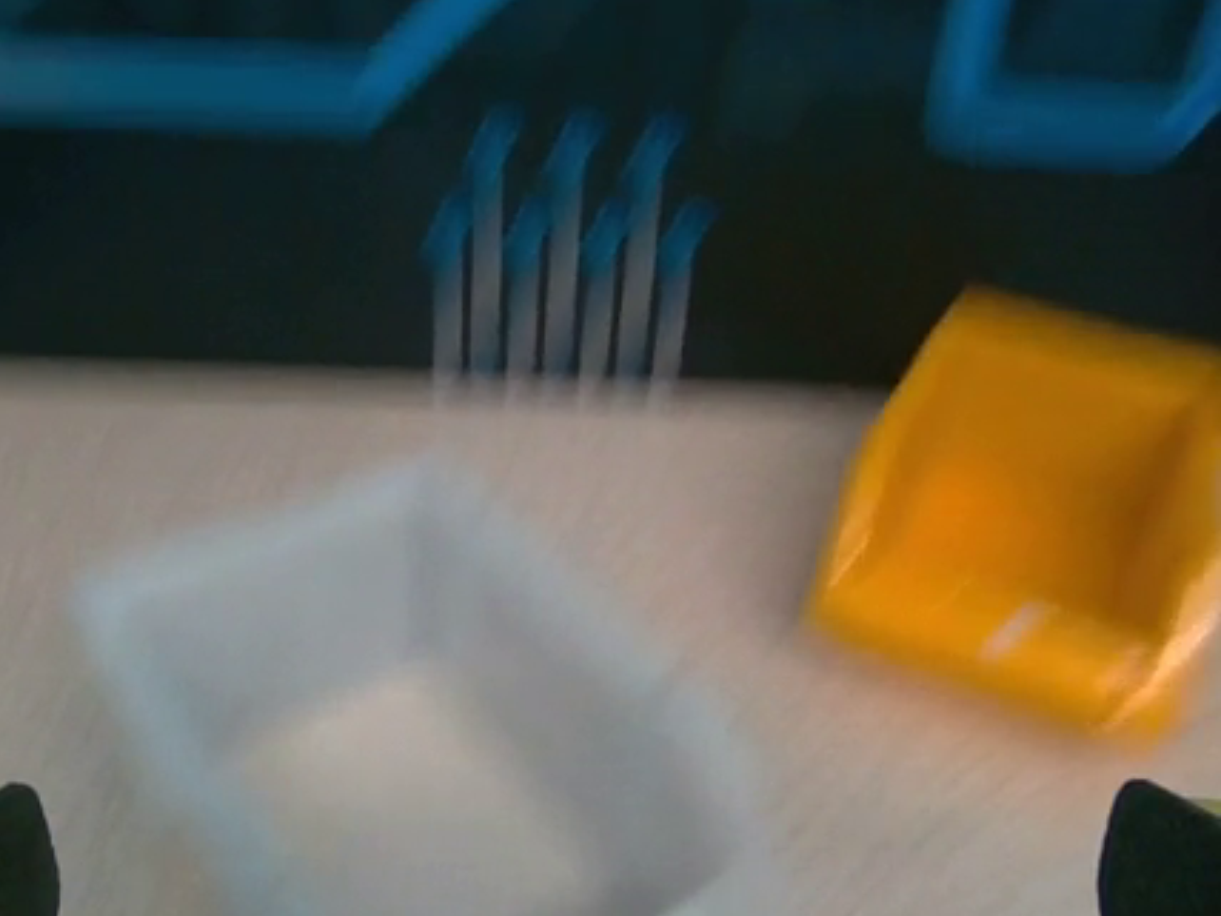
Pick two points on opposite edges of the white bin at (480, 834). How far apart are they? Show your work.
Actual span ≈ 12.5 cm
Edges: (229, 895), (697, 698)
Span in pixels = sqrt((697 - 229)^2 + (895 - 698)^2) = 508 px
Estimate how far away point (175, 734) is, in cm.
28.9
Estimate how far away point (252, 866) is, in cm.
27.2
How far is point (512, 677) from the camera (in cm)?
34.8
